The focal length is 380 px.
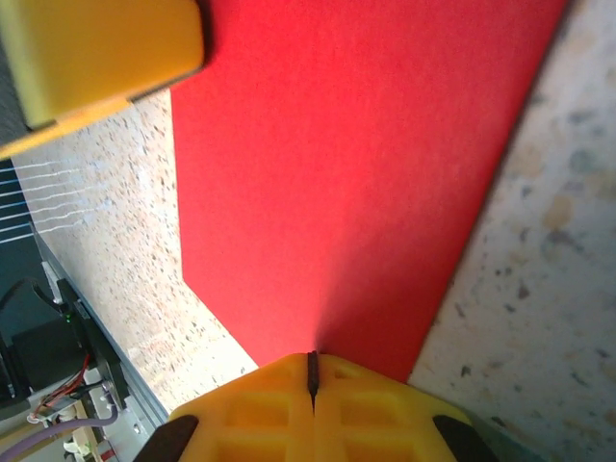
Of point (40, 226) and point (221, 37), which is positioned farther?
point (40, 226)

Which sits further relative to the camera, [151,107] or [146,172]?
[146,172]

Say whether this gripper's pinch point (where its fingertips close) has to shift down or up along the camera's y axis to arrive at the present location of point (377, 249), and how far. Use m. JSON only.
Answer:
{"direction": "up", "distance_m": 0.032}

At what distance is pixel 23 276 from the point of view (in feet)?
2.06

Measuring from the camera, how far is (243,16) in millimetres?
77

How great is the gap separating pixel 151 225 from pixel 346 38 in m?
0.13

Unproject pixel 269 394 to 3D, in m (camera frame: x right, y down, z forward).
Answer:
(-0.008, 0.030, 0.070)

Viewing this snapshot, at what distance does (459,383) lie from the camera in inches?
2.55

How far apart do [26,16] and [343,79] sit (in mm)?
54

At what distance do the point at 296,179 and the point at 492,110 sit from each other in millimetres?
42

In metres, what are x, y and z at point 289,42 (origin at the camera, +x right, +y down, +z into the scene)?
(-0.004, -0.036, 0.070)

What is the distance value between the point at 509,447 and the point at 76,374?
0.44 meters

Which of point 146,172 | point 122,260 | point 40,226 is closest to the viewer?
point 146,172

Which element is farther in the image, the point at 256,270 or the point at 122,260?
the point at 122,260

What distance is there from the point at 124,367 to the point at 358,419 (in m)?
0.33

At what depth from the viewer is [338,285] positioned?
0.08 m

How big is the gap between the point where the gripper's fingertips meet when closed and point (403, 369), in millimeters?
27

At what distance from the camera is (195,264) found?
5.34 inches

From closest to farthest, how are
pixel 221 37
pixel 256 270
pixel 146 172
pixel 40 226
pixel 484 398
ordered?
1. pixel 484 398
2. pixel 221 37
3. pixel 256 270
4. pixel 146 172
5. pixel 40 226

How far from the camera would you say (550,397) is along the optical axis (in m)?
0.05

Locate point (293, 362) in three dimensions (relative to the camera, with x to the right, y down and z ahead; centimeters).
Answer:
(-0.4, 2.8, 8.4)

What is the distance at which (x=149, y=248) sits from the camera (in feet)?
0.56

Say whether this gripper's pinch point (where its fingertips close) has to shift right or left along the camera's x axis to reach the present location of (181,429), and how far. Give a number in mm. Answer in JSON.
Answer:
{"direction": "left", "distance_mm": 21}

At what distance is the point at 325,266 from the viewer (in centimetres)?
8.2

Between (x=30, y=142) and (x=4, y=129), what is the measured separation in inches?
0.41

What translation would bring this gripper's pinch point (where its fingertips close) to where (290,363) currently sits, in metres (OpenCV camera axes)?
(-0.006, -0.006, -0.010)

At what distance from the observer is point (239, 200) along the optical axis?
3.95 inches
